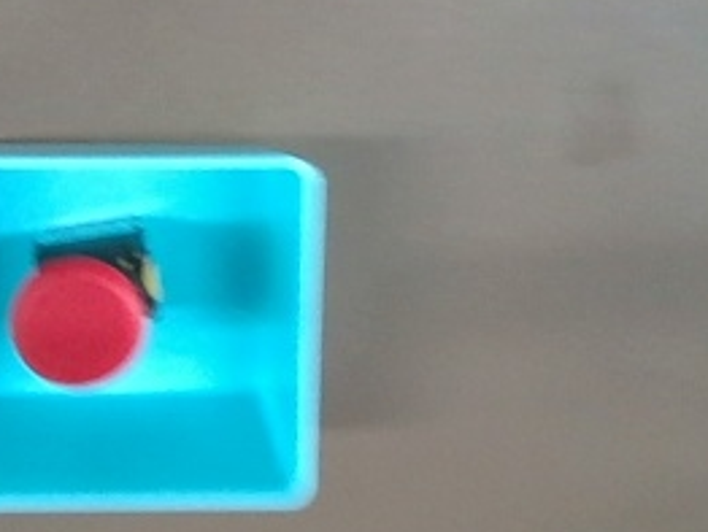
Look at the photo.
> In terms of distance from the camera, does the spot at pixel (247, 284) exceed the spot at pixel (295, 252)? True or false?
true
> What's the depth of the spot at pixel (541, 233) in this frame in cm?
Somewhere near 39.3cm.
> Camera distance of the spot at pixel (136, 47) in cm?
35.1cm, roughly.
> What's the camera's distance to the spot at pixel (528, 322) in cm?
Estimated at 40.2cm.
> camera to the spot at pixel (266, 355) distance pls
(Unit: cm)
37.2cm or so.
> Depth reading at the spot at pixel (585, 187) in cm?
Roughly 39.1cm.
> How far are the spot at pixel (247, 284) and the spot at pixel (528, 322) from each other in cm?
Roughly 10.6cm.
